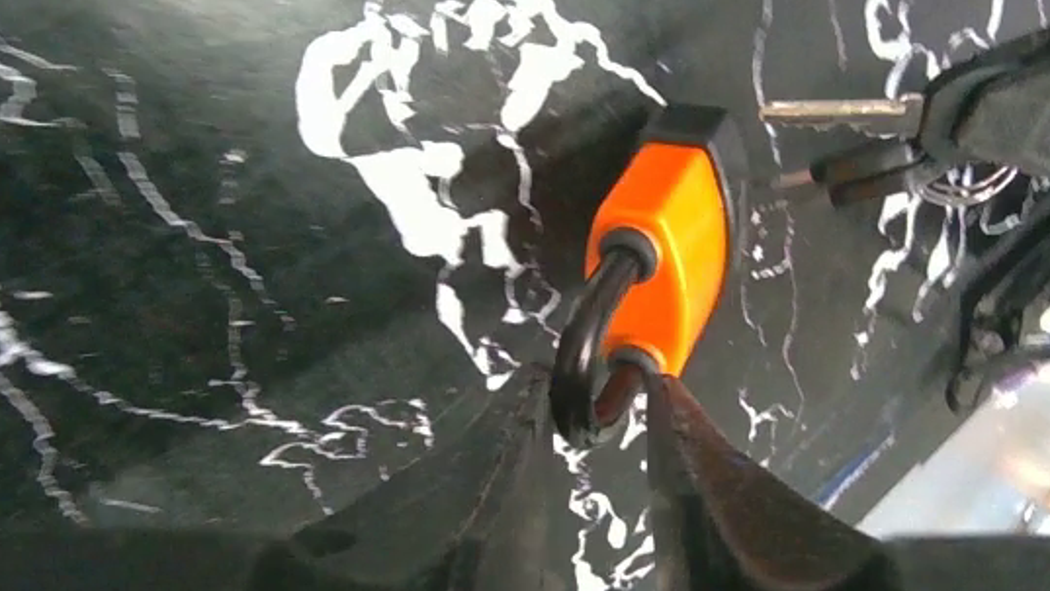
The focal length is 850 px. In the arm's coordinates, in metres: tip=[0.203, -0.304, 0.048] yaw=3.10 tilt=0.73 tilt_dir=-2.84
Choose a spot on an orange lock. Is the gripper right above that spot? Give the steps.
Orange lock: at (667, 224)
Where the gripper would land: (595, 386)
Gap right in the picture ~ 0.018 m
Gap up in the picture ~ 0.025 m
Picture right, in the arm's axes = (cos(yaw), sin(yaw)) = (cos(3.10), sin(3.10)) = (-0.999, 0.042)
Picture up, in the arm's axes = (-sin(yaw), cos(yaw)) = (-0.042, -0.999)
Move = gap right * picture right + gap up * picture up = 0.018 * (-0.999, 0.042) + 0.025 * (-0.042, -0.999) = (-0.019, -0.024) m
Target = tip + move = (0.203, -0.304) + (-0.019, -0.024) = (0.184, -0.328) m
Distance to move = sqrt((-0.019)**2 + (-0.024)**2) = 0.031 m
Lined up (within 0.02 m)? 0.031 >= 0.02, so no
